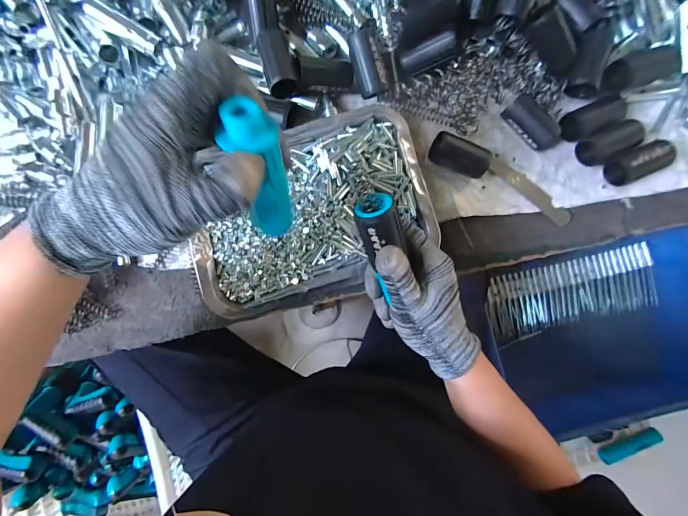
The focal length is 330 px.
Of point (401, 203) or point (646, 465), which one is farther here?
point (646, 465)

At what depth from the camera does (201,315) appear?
370mm

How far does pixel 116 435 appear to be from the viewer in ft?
2.033

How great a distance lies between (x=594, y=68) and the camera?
1.173 feet

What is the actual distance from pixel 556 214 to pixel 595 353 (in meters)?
0.419

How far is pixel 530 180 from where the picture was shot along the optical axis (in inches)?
15.56

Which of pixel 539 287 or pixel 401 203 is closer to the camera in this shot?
pixel 401 203

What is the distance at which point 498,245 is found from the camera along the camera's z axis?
0.389 m

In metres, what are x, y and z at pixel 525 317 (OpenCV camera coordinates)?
(0.362, 0.119, 0.668)

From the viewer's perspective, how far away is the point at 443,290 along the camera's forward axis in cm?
27.4

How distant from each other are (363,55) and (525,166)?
225mm

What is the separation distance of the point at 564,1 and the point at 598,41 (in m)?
0.060

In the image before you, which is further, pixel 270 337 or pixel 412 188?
pixel 270 337

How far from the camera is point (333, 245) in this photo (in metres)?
0.359

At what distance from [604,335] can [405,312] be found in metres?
0.603

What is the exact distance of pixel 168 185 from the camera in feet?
0.533

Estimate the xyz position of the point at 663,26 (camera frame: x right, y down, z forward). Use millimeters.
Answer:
(363, -263, 379)

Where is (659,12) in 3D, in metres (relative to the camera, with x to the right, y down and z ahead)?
(0.345, -0.269, 0.366)

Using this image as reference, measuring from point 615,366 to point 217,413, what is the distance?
2.334 ft

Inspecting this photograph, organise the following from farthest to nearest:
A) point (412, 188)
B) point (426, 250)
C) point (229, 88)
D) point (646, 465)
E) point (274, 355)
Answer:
1. point (646, 465)
2. point (274, 355)
3. point (412, 188)
4. point (426, 250)
5. point (229, 88)

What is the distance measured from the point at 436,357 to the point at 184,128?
0.250 m

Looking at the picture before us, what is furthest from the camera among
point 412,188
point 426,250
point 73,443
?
point 73,443

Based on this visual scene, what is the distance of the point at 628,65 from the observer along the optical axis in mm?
356
